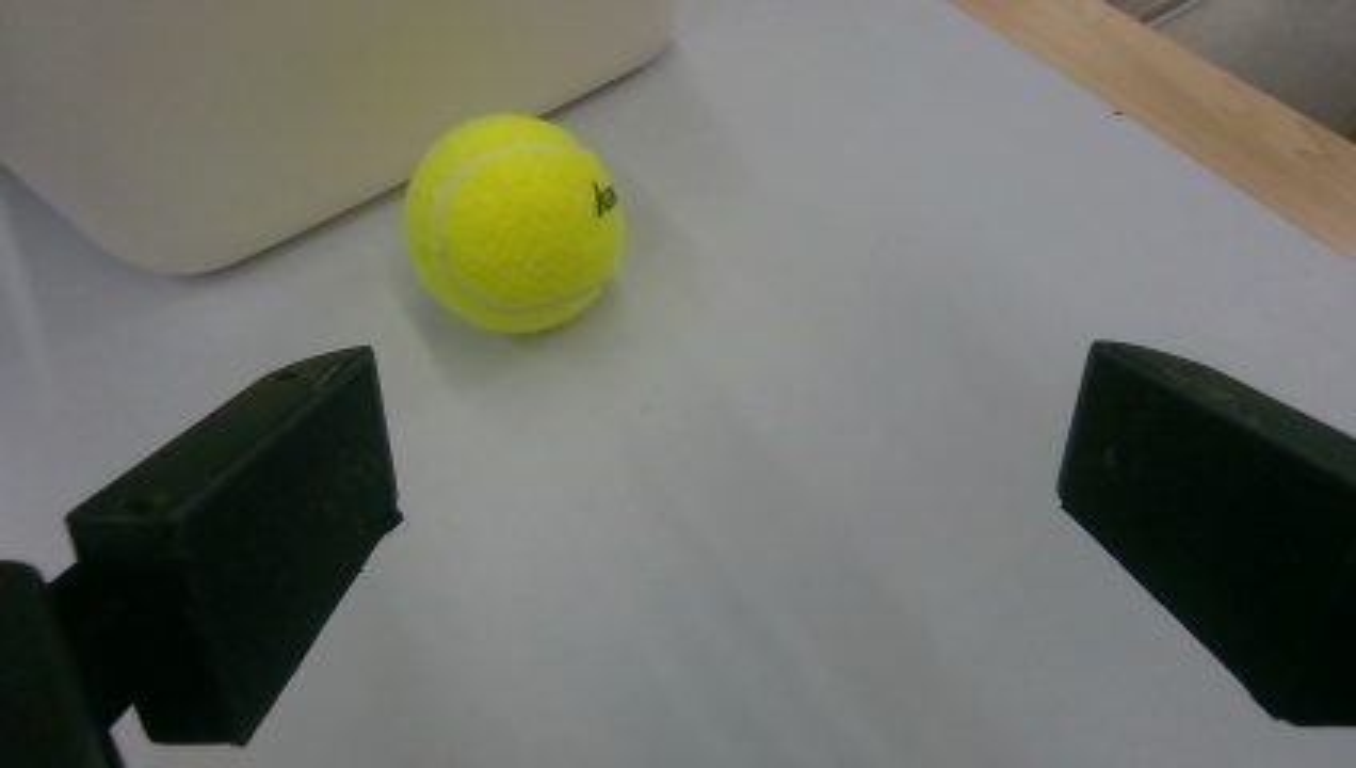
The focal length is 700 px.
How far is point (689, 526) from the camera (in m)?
0.205
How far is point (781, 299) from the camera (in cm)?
24.6
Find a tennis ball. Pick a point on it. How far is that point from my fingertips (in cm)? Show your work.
Where the fingertips would meet: at (731, 437), depth ≈ 11.2 cm
Tennis ball: at (516, 222), depth ≈ 19.1 cm
Forward = object depth - fingertip depth = 19.1 - 11.2 = 7.9 cm
Right of the fingertips ≈ -5.3 cm
Down from the fingertips ≈ -5.3 cm
Distance = sqrt(forward^2 + right^2 + down^2) = sqrt(7.9^2 + (-5.3)^2 + (-5.3)^2) = 10.9 cm
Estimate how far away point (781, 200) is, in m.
0.270
